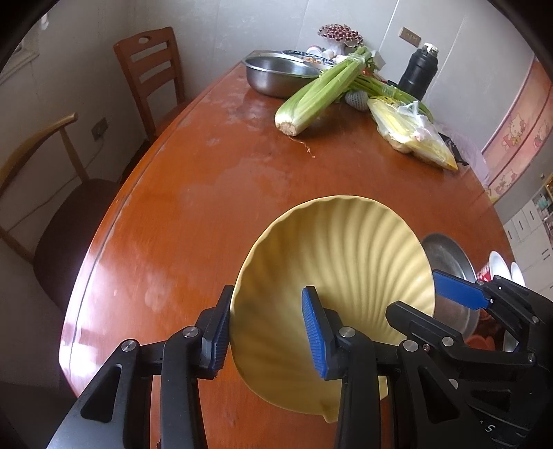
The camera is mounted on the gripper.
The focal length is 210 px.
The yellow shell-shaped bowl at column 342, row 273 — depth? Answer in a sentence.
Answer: The range from the camera to the yellow shell-shaped bowl at column 342, row 273 is 14 cm.
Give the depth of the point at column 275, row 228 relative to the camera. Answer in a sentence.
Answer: Measured from the camera, the point at column 275, row 228 is 12 cm away.
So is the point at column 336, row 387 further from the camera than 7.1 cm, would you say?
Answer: yes
